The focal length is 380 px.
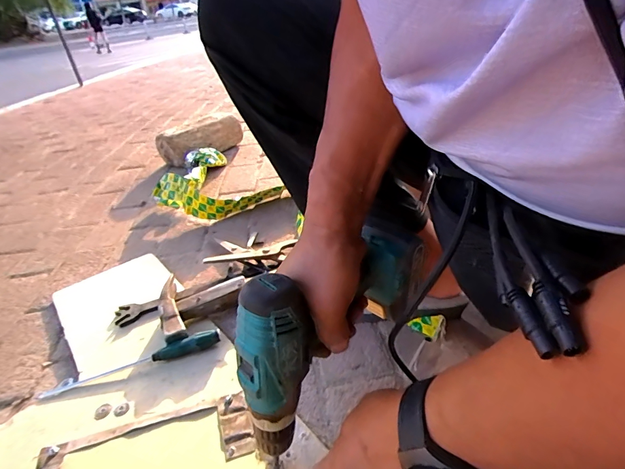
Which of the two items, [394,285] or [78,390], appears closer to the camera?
[394,285]

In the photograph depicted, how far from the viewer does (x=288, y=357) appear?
0.986ft

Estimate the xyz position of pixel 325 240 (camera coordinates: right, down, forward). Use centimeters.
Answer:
(1.1, 0.5, 31.5)

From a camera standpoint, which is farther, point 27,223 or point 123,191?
point 123,191

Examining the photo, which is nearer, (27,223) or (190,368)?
(190,368)

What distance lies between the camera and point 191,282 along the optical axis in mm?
715

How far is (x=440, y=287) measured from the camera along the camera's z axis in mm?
536

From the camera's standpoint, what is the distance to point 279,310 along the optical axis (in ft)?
0.923

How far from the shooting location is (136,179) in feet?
3.912

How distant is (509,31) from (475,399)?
0.170 m

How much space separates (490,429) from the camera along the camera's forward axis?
0.596ft

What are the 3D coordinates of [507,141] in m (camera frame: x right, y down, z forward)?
(0.100, -0.047, 0.191)

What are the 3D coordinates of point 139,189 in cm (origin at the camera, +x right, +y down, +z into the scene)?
(-49.2, -12.8, 109.1)

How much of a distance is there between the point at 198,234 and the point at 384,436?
0.681m

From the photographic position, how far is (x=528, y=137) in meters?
0.181

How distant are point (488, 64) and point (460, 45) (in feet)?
0.077

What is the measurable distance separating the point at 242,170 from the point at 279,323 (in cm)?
94.4

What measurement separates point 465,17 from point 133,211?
1.002 meters

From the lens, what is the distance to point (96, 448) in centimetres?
41.2

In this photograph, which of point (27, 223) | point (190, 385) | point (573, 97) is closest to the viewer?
point (573, 97)

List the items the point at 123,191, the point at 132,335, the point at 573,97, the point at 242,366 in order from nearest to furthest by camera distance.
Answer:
1. the point at 573,97
2. the point at 242,366
3. the point at 132,335
4. the point at 123,191

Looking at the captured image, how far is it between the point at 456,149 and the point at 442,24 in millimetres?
81

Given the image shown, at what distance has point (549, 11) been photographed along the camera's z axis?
0.414 feet
